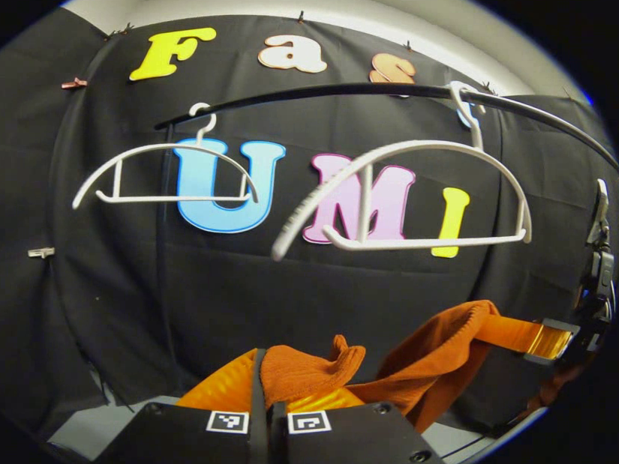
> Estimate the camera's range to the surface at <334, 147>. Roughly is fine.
68 cm.
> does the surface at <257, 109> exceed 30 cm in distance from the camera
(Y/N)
Y.
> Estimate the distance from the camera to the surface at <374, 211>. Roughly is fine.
71 cm.
